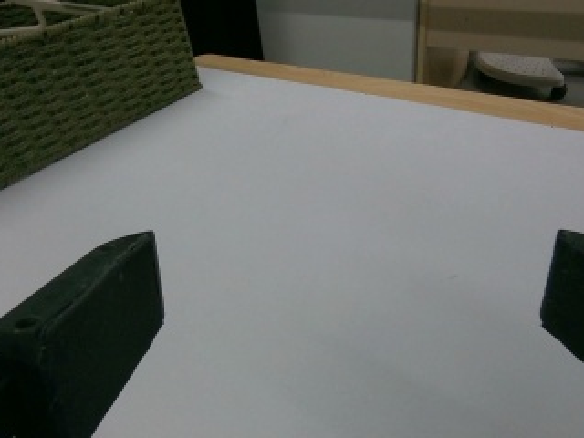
[request] Depth reading at the basket seen at column 39, row 101, in centimeters? No need to be exact. Return JSON.
[reply] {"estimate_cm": 40}
[request] Along the viewing direction, how far away is the spot at pixel column 241, row 342, in centimeters? No need to be exact. Return JSON.
[reply] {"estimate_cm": 23}
[request] I want the one farther from the camera, the spot at pixel column 460, row 183 or the spot at pixel column 406, row 30. Return JSON.
[reply] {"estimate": "spot at pixel column 406, row 30"}
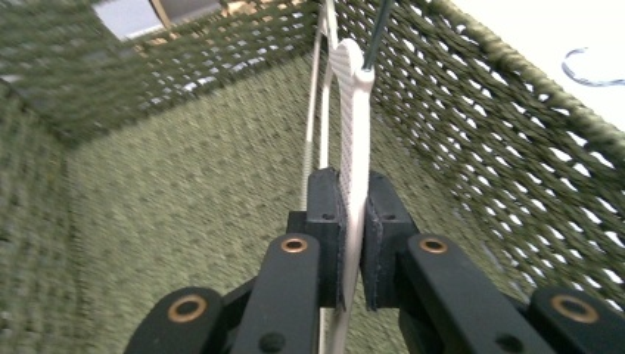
[request] Depth reading at the spot at pixel column 585, row 258, in centimeters? No need to be exact. Return JSON.
[reply] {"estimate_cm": 15}
[request] Along the viewing direction, how far away is the basket seen at column 479, row 133, in centimeters? No need to be exact. Return JSON.
[reply] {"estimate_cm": 17}
[request] I want the one farther from the camera, the spot at pixel column 218, row 226 or the spot at pixel column 466, row 143. Return JSON.
[reply] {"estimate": "spot at pixel column 218, row 226"}
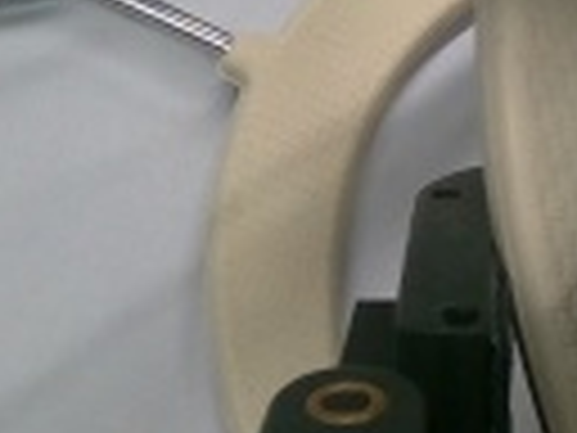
[request] Depth reading at the spot at pixel column 101, row 65, in centimeters? No need to be exact. Return JSON.
[reply] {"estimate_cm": 16}
[request] Along the viewing direction, how far away is the spot at pixel column 69, row 119, in centimeters? No need to be exact. Return JSON.
[reply] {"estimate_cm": 15}
[request] I want the one farther from the camera, the spot at pixel column 146, row 245 or the spot at pixel column 552, row 317. Return JSON.
[reply] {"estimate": "spot at pixel column 146, row 245"}
